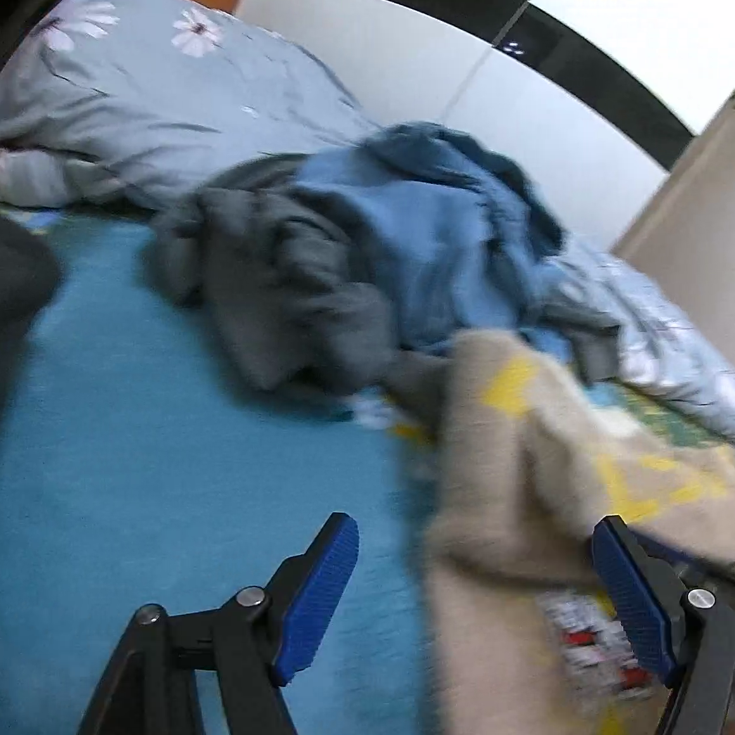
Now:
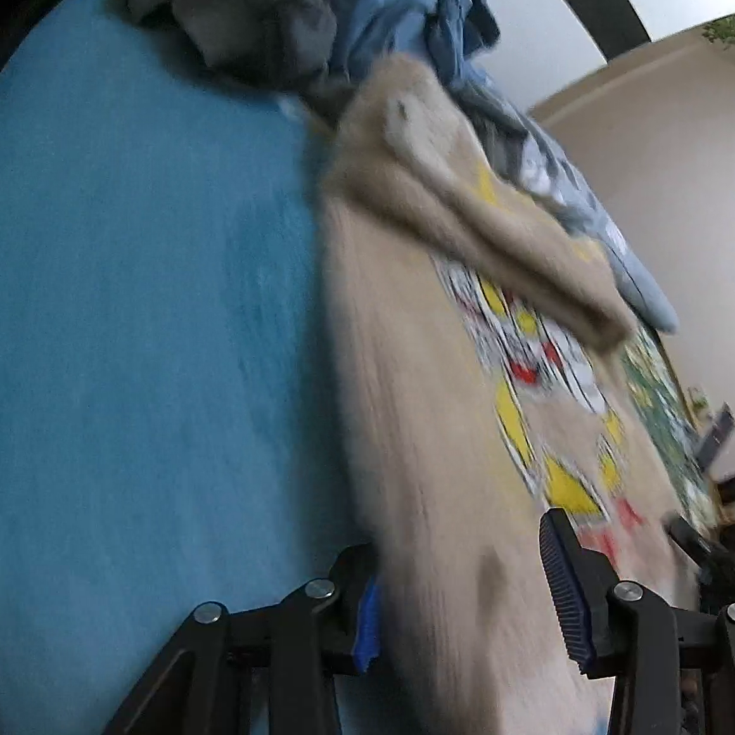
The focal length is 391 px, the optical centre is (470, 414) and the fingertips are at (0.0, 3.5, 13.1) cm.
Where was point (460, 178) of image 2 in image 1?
[579, 504]
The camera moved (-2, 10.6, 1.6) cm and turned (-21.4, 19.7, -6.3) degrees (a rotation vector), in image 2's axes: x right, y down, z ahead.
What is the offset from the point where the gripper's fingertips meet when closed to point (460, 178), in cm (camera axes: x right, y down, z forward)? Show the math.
Match in image 1: (579, 504)
Lens distortion: too large to triangulate
Depth by eye ≈ 18.9 cm
Right of the camera ≈ -0.6 cm
Down from the camera ≈ -13.1 cm
From the fingertips = (right, down, depth) - fingertips = (-0.6, -13.1, 18.9) - (0.0, 3.5, 13.1) = (-0.6, -16.6, 5.8) cm
Is that point where the fingertips would close? no
